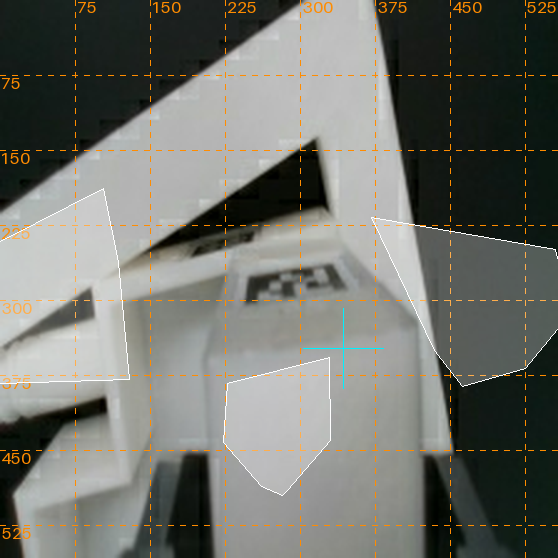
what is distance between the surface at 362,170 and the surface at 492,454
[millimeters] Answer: 86 millimeters
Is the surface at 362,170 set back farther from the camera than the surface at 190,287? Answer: no
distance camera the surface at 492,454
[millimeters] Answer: 149 millimeters
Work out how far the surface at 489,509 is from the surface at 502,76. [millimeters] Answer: 90 millimeters
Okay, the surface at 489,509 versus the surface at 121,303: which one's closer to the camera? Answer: the surface at 121,303
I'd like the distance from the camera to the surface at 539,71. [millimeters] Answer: 134 millimeters
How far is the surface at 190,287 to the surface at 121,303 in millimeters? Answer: 24 millimeters
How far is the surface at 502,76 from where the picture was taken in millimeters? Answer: 134 millimeters
